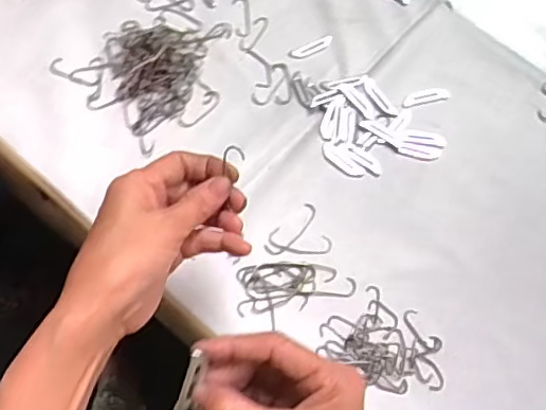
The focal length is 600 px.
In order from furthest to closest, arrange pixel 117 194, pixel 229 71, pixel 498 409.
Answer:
pixel 229 71, pixel 498 409, pixel 117 194

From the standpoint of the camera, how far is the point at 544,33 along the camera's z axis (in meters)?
0.570

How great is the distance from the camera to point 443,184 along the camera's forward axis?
1.687 ft

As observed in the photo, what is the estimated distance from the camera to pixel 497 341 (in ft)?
1.508

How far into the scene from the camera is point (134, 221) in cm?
33.9

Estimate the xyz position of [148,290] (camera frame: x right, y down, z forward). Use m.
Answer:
(-0.071, 0.049, 0.344)

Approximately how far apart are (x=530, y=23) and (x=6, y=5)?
0.499 m

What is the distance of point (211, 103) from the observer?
0.534 m

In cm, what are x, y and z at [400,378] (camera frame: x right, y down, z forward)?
(9.5, 12.9, 44.7)

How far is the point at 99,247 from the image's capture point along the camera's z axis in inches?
13.11

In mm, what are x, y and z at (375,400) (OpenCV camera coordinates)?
(75, 144, 443)

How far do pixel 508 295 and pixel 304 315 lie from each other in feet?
0.531

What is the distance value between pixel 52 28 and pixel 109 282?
1.094 feet

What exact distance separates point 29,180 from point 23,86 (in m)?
0.088

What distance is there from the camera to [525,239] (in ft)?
1.609

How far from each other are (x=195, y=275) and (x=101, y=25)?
257mm

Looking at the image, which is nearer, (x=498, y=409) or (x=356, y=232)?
(x=498, y=409)

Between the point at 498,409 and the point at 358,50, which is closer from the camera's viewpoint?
the point at 498,409

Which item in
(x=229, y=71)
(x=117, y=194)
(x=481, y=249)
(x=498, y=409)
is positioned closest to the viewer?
(x=117, y=194)

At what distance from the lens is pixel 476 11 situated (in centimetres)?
57.9

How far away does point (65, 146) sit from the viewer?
0.511 metres

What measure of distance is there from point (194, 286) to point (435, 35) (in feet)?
1.066

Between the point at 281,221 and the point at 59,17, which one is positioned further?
the point at 59,17
